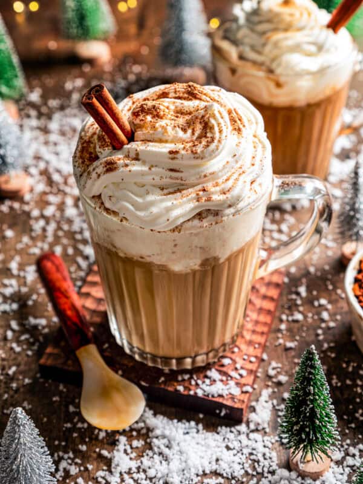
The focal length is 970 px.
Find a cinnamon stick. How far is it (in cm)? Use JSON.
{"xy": [106, 118], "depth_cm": 42.1}
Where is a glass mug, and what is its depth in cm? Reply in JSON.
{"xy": [193, 274], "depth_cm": 45.4}
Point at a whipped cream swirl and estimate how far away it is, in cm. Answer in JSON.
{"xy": [179, 158], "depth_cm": 42.4}
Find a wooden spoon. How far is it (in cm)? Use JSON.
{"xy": [97, 376], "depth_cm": 49.8}
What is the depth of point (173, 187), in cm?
42.7
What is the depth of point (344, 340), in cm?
52.3
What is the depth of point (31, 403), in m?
0.50
